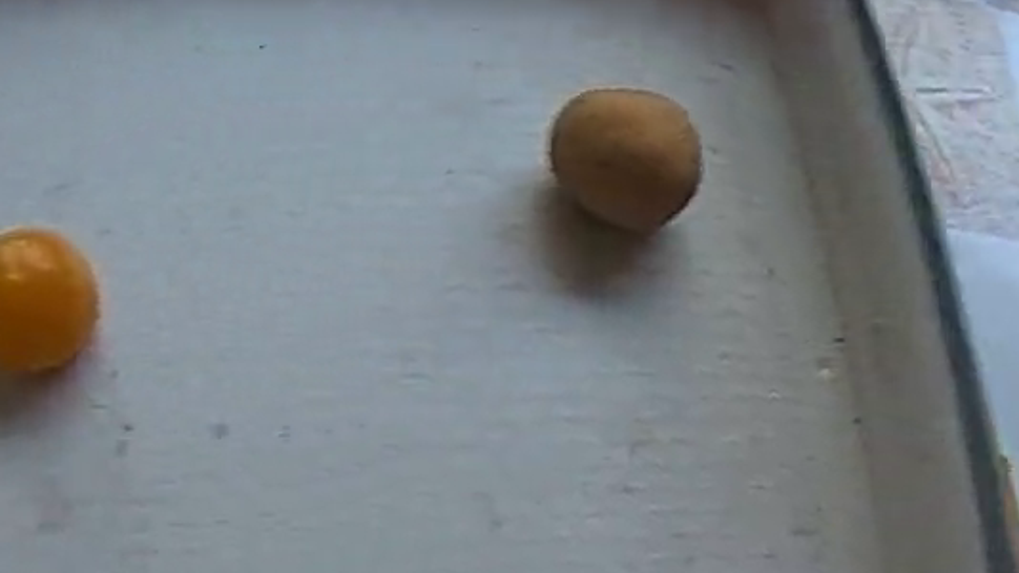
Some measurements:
To put the brown round fruit seen at [623, 157] on the opposite side of the yellow tomato seen at [29, 302] in the camera's view, should it be moved right or left?
left
If the robot pushed the brown round fruit seen at [623, 157] sideways toward the yellow tomato seen at [29, 302], would it push to the right or left, as seen by the camera?
left
If the white tray seen at [930, 302] were slid straight up to the top edge of the photo, would it still be in the right half?
yes
